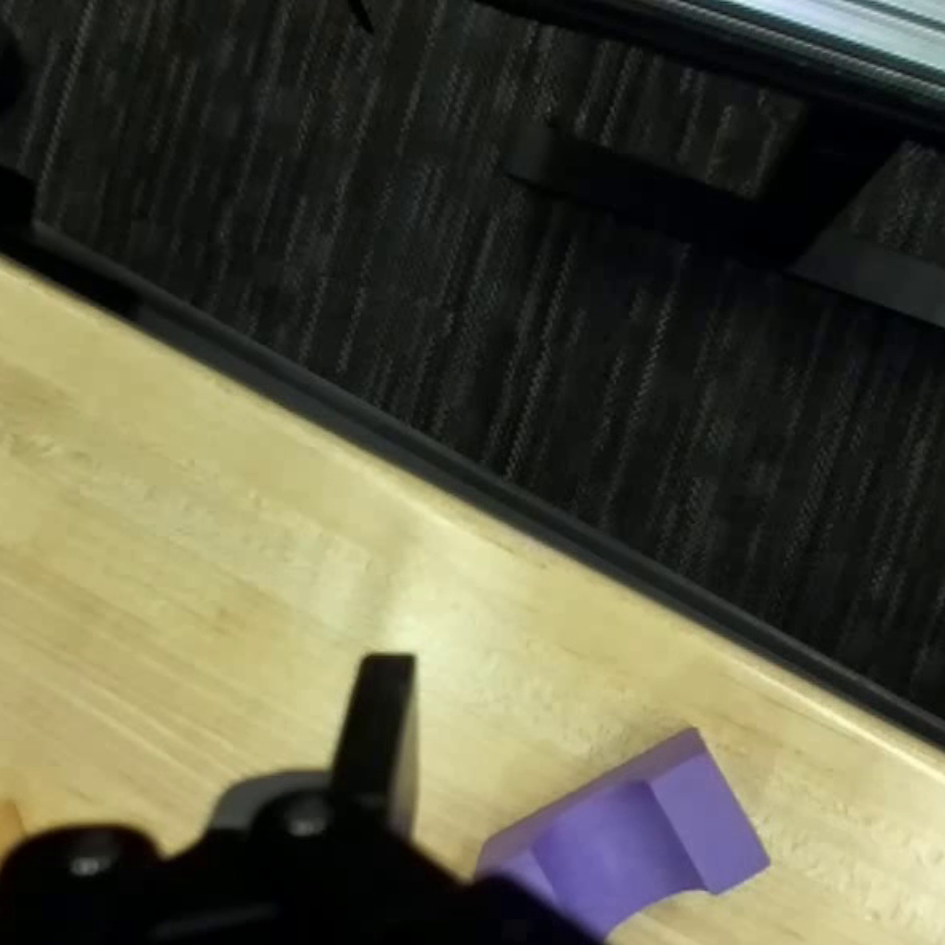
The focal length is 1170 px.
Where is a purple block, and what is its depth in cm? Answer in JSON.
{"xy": [644, 835], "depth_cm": 34.0}
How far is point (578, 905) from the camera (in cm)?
34.1
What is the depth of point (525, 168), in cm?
130.9
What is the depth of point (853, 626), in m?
1.36
